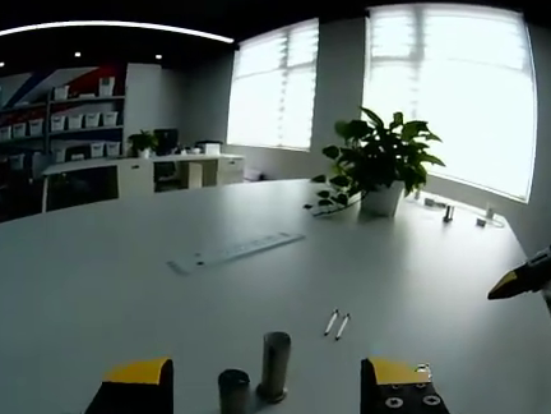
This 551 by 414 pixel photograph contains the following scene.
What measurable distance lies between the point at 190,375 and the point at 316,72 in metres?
3.202

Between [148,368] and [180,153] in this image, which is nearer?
[148,368]

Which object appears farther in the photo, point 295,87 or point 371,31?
point 295,87

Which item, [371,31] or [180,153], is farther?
[180,153]

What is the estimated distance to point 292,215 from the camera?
29.74 inches

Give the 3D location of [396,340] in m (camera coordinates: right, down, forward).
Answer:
(0.143, 0.149, 0.263)

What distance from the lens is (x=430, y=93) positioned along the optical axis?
2.026m

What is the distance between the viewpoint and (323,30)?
266.9cm

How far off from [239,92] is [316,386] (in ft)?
14.095

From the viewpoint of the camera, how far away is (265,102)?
359.5 cm

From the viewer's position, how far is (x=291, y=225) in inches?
25.97

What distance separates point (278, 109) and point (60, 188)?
3.416m

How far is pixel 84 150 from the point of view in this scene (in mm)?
3684

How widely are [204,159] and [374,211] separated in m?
2.717

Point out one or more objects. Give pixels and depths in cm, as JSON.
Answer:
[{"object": "potted plant", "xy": [378, 164], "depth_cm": 79.4}, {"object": "long flat strip", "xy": [234, 249], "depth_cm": 47.8}]

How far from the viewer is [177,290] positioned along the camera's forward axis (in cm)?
32.7

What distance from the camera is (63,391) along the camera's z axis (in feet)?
0.439

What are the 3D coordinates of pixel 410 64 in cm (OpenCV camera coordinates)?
(128.3, -140.3, 210.0)
